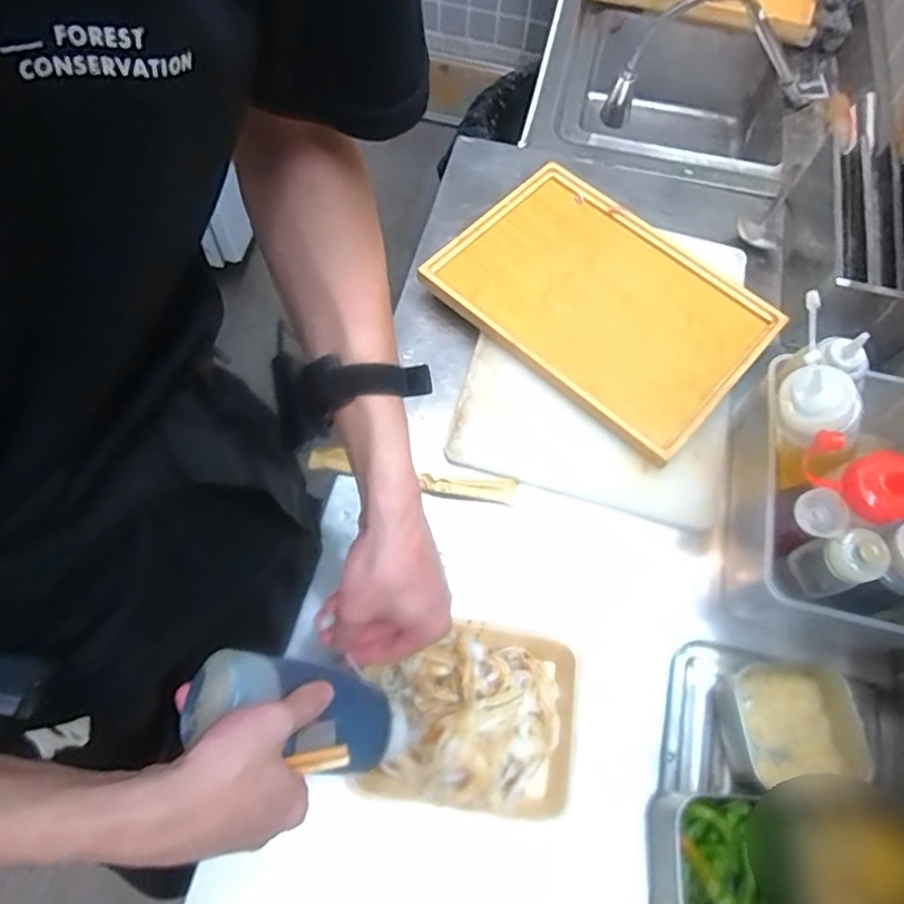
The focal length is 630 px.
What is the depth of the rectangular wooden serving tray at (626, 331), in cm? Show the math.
Opposite edges: (488, 210), (728, 394)
Actual span ≈ 38.1 cm
Span in the image = √((728 − 488)² + (394 − 210)²) = 302 px
Distance from the camera = focal length × actual span ÷ span in the image = 630 × 38.1 ÷ 302 = 79.5 cm
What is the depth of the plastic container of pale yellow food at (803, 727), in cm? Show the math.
Opposite edges: (742, 728), (864, 728)
Actual span ≈ 11.5 cm
Span in the image = 864 − 742 = 122 px
Distance from the camera = focal length × actual span ÷ span in the image = 630 × 11.5 ÷ 122 = 59.4 cm
